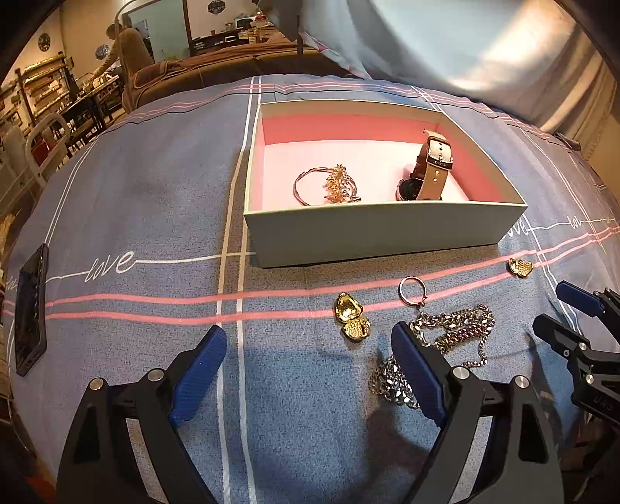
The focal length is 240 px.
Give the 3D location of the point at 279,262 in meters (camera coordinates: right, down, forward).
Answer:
(-0.019, 0.001, 0.144)

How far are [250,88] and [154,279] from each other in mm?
326

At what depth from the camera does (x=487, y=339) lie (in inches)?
4.81

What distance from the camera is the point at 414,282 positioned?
0.475ft

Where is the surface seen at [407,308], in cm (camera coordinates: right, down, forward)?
(6.0, 2.9, 13.6)

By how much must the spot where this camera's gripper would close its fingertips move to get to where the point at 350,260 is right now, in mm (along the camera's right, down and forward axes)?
(26, -35, 23)

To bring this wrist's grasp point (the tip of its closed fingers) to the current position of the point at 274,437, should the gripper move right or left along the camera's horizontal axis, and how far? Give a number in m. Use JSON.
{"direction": "left", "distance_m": 0.017}

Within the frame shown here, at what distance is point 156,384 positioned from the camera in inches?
2.43

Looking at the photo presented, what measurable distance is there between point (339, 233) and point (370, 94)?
1.007 feet

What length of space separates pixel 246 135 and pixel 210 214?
0.122 meters

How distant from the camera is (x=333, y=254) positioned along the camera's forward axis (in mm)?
143

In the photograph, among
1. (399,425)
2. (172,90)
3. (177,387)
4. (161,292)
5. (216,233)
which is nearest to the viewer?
(177,387)

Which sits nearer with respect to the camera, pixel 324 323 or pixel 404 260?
pixel 324 323

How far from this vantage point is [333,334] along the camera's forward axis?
12.9 centimetres

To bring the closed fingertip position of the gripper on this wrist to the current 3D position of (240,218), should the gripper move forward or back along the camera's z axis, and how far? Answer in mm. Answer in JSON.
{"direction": "forward", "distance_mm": 39}

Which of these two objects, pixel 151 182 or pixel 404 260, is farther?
pixel 151 182

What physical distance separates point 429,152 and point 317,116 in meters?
0.119

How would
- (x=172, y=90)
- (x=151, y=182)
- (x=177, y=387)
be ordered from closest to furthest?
(x=177, y=387), (x=151, y=182), (x=172, y=90)

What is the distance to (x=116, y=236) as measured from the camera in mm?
161

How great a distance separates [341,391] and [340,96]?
36.0 centimetres

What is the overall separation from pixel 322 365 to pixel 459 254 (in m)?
0.128

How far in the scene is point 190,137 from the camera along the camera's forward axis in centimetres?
23.5

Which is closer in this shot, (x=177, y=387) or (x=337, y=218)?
(x=177, y=387)

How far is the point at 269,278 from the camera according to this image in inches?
5.71

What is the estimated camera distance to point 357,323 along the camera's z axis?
5.10 inches

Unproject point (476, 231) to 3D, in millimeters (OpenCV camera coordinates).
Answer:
(120, -21, 140)

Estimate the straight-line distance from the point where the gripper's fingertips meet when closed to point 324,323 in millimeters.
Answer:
8
